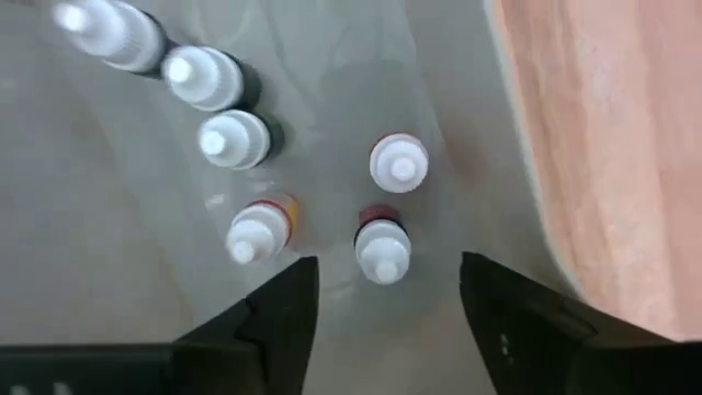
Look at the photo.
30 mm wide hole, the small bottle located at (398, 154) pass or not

Yes

